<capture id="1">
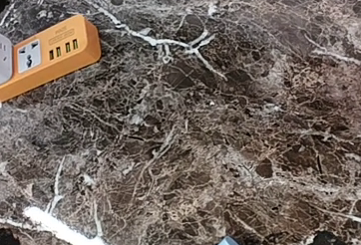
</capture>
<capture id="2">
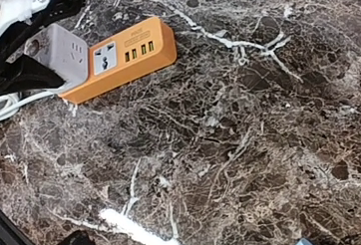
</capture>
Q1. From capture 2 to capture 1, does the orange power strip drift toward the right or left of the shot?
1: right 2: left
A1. 2

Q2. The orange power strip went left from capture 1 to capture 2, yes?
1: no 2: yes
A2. 1

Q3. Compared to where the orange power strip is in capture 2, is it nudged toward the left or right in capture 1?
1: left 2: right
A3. 1

